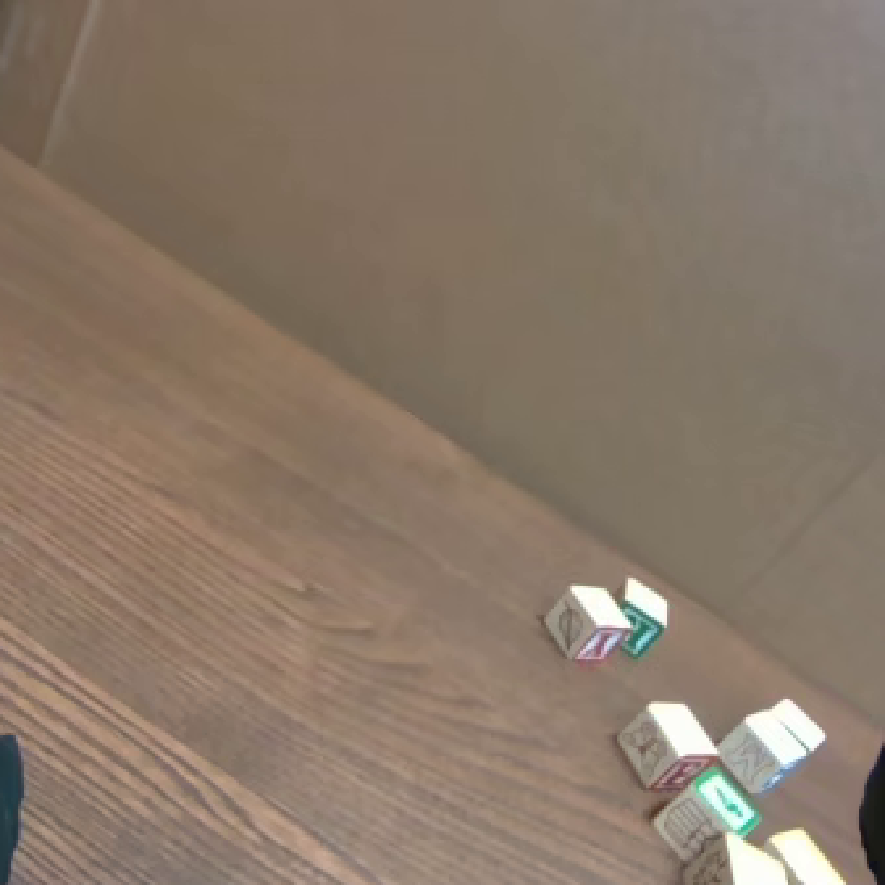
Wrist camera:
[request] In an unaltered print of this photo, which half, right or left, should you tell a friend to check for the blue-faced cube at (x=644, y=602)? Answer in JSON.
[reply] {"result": "right"}
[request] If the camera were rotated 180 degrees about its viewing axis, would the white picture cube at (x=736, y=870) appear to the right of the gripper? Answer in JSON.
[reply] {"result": "no"}
